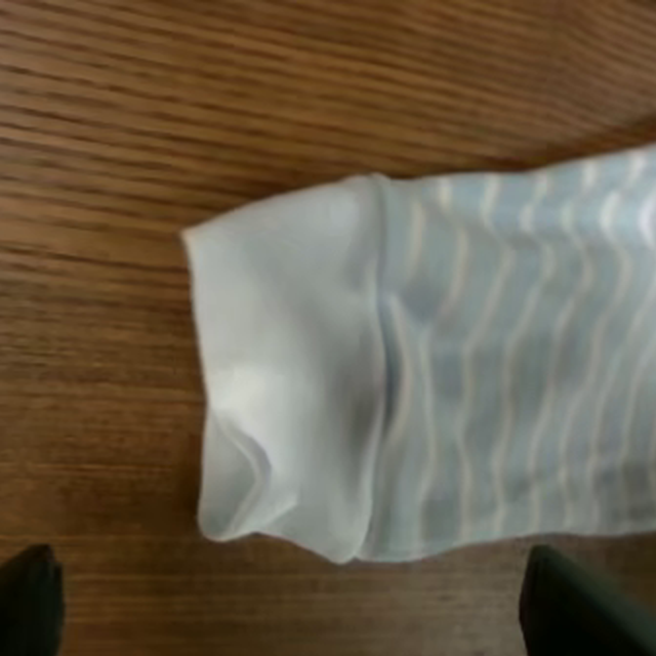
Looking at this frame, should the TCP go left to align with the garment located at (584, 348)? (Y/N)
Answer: N.
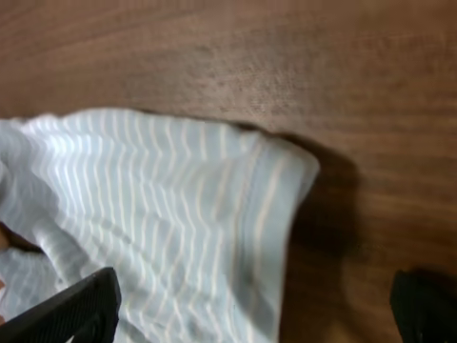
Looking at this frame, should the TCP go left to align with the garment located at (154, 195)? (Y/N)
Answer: Y.
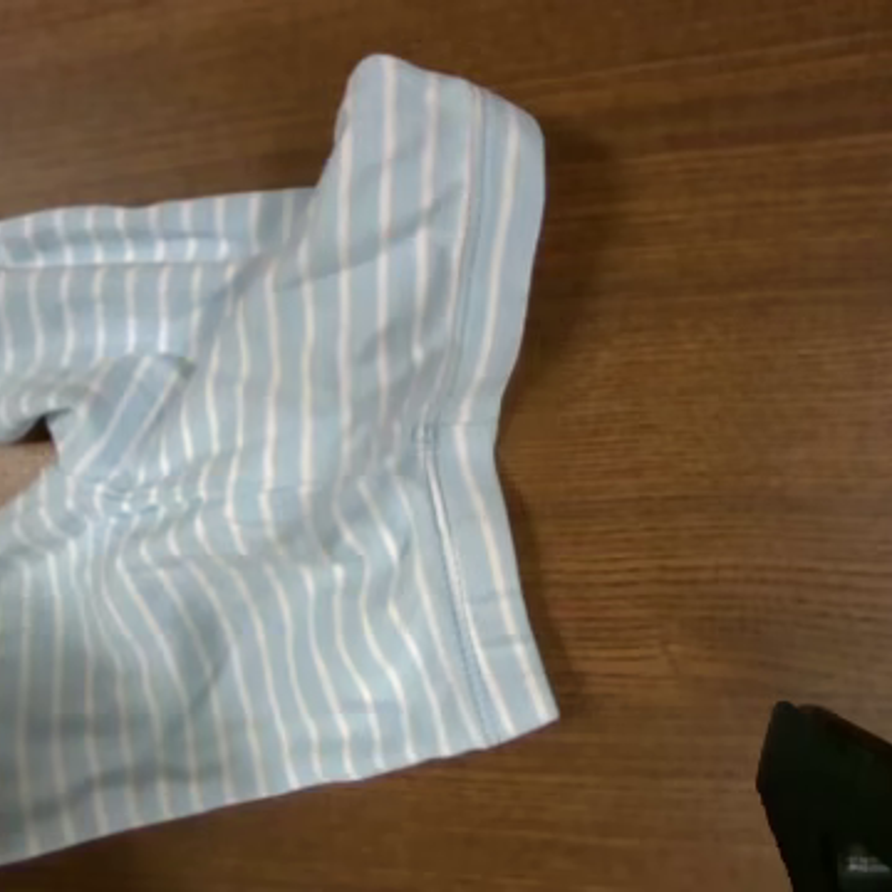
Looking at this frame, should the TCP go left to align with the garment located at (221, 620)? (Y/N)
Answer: Y.
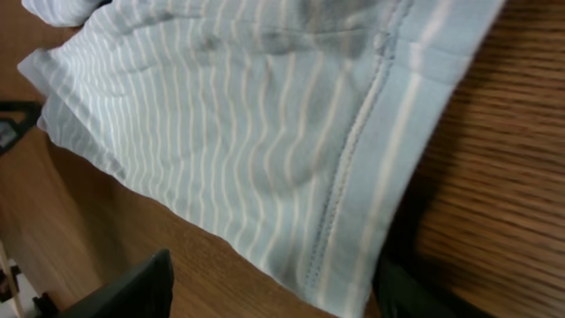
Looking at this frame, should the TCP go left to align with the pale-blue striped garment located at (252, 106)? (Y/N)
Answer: Y.
